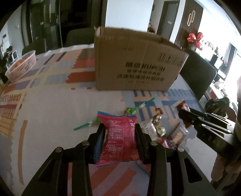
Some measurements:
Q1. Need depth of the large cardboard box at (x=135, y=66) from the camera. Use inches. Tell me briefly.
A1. Somewhere near 7.8 inches.

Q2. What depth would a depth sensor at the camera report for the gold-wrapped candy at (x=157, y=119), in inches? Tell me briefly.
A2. It's about 7.7 inches away.

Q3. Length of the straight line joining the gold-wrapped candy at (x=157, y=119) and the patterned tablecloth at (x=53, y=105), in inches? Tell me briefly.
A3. Roughly 10.6 inches.

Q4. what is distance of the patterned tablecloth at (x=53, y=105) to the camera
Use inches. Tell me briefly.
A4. Its depth is about 8.1 inches.

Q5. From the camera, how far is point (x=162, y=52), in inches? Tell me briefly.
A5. Approximately 6.6 inches.

